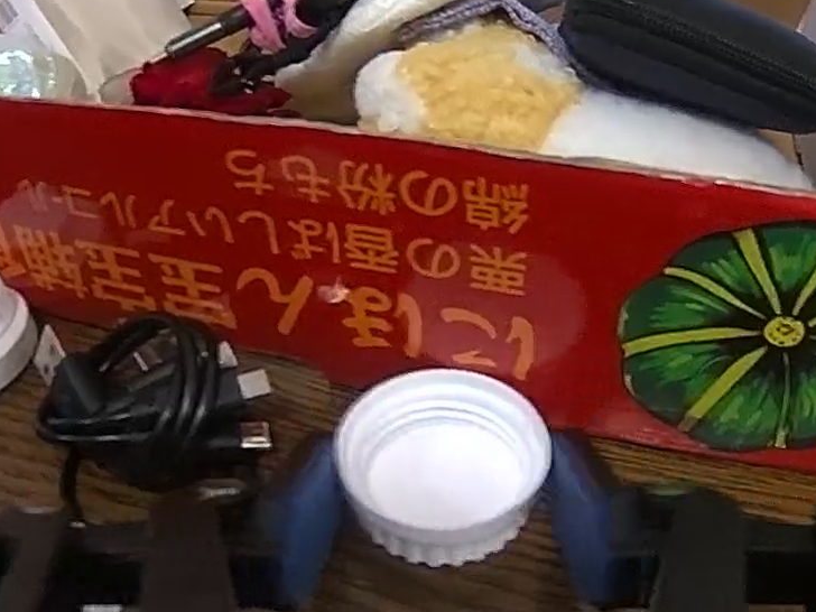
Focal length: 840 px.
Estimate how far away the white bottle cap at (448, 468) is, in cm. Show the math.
Physical span: about 3.7 cm
Opposite edges: (416, 371), (479, 560)
Span in pixels = sqrt((479 - 416)^2 + (560 - 371)^2) = 199 px
Distance from the camera = focal length * physical span / span in pixels = 840 * 3.7 / 199 = 15.6 cm
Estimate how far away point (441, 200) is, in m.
0.15
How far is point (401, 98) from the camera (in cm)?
19.2
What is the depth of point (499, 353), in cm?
17.0
